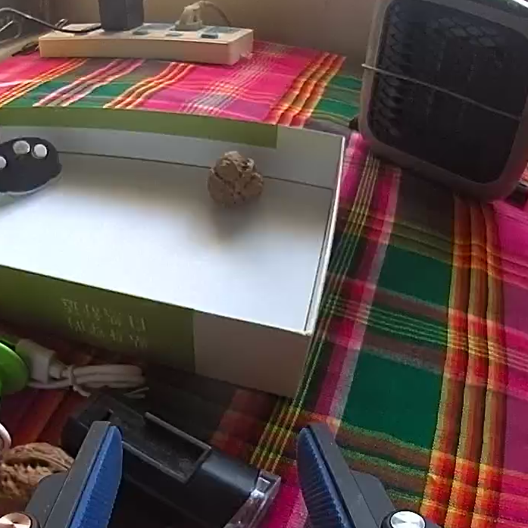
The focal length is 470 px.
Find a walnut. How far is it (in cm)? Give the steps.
Position in the image: (235, 182)
Edges: (207, 187), (257, 170)
Size in pixels = √((257 - 207)² + (187 - 170)²) = 53 px
Physical size ≈ 2.7 cm
Distance from the camera = focal length · physical size / size in pixels = 470 · 2.7 / 53 = 23.9 cm
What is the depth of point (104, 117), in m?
0.26
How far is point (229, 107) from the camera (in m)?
0.34
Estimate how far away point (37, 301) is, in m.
0.17
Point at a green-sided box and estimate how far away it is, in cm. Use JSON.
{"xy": [122, 257], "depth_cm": 21.8}
